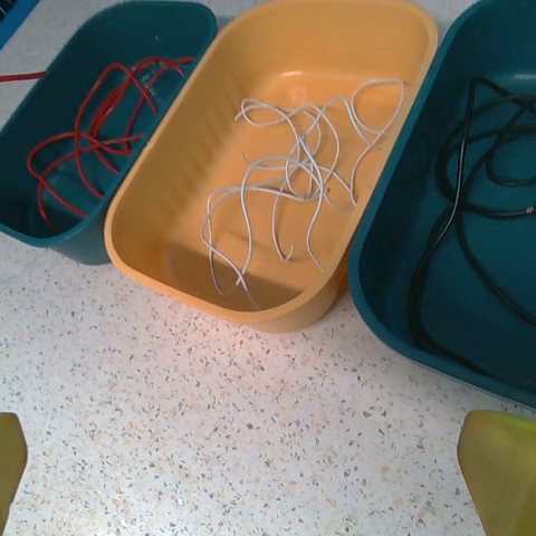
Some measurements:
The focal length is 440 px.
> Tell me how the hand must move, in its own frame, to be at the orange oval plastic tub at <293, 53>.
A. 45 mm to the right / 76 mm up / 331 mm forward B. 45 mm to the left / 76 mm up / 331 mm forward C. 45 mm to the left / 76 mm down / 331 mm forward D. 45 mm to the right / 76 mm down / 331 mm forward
A.
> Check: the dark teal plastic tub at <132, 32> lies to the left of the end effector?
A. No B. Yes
B.
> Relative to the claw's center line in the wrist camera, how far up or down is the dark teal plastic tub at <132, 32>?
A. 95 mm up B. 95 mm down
A.
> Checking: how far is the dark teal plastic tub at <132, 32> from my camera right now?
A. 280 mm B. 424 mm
B.
